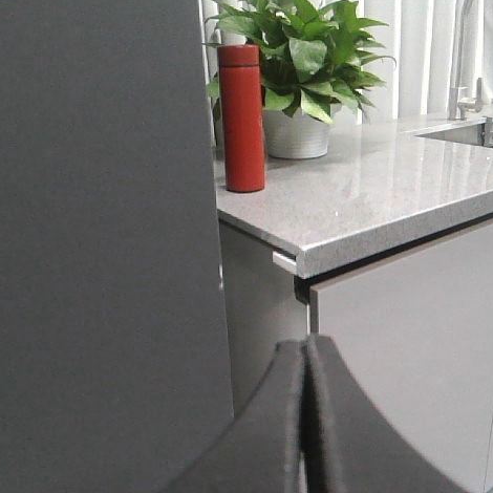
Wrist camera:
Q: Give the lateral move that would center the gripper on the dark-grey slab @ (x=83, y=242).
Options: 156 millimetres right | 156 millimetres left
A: 156 millimetres left
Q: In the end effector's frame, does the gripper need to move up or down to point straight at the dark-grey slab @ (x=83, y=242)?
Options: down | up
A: down
